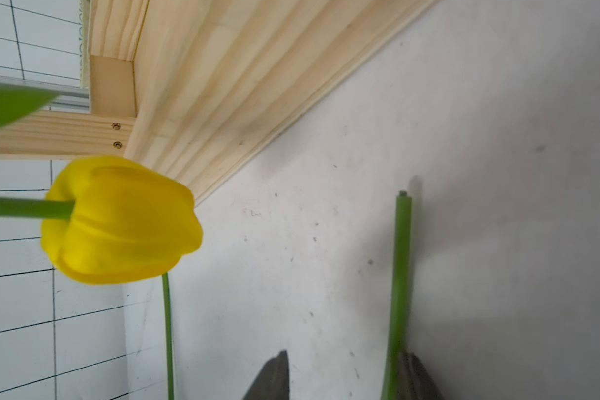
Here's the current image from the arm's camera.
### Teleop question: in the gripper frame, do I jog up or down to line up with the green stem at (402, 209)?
Up.

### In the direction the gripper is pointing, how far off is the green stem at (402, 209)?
1.9cm.

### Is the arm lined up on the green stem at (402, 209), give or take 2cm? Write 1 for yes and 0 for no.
0

